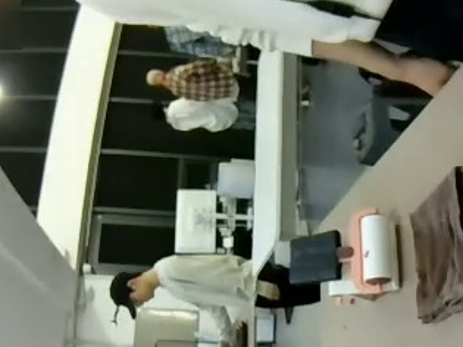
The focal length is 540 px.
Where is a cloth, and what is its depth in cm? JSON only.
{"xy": [449, 218], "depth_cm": 64.0}
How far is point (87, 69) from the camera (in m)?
5.696
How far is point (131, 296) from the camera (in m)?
2.662
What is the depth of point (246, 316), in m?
2.626
